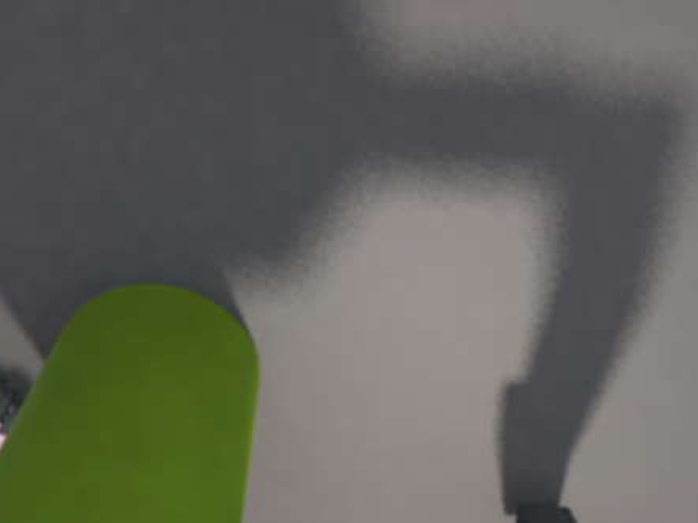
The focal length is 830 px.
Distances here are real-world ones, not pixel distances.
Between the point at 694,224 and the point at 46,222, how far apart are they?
0.343ft

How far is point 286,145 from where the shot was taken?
12.8 centimetres

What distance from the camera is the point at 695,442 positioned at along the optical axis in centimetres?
15.7

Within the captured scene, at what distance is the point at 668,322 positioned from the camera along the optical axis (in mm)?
144

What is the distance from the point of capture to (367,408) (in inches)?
5.97

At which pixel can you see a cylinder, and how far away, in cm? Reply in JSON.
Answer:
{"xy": [119, 460], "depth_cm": 10.1}

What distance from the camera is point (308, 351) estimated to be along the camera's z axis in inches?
5.74

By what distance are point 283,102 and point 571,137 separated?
45 millimetres

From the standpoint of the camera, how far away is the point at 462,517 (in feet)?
0.54

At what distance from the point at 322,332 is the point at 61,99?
58 mm

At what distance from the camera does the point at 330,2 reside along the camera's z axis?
11.8cm

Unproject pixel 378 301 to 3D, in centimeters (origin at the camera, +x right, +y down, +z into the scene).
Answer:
(0.5, 0.7, 14.1)

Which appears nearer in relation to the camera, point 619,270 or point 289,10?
point 289,10

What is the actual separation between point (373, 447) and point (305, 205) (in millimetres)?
51

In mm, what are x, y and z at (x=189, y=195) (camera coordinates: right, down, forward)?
(-26, -11, 131)

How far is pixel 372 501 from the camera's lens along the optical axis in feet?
0.53
